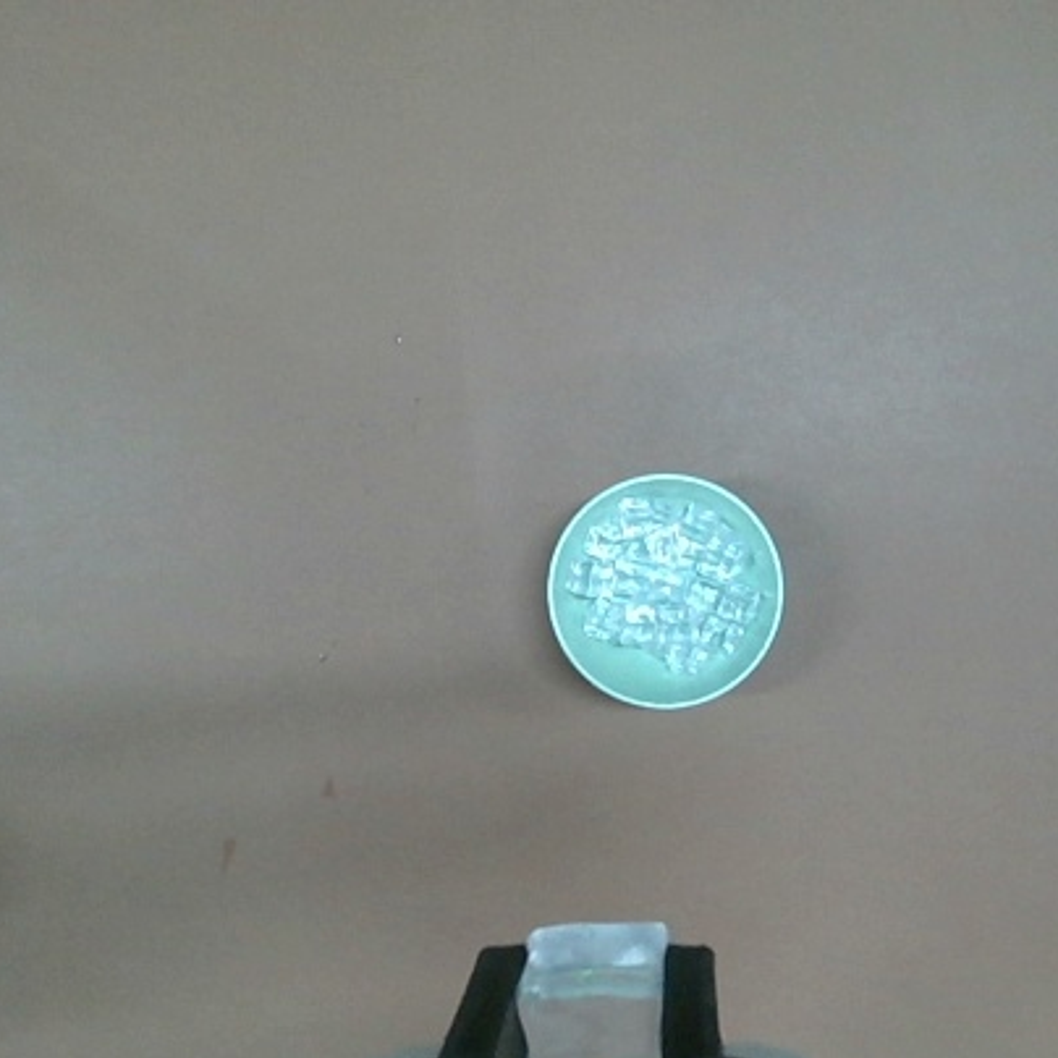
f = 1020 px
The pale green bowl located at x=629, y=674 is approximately 134 mm in width.
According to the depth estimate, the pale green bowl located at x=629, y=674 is 603 mm from the camera.
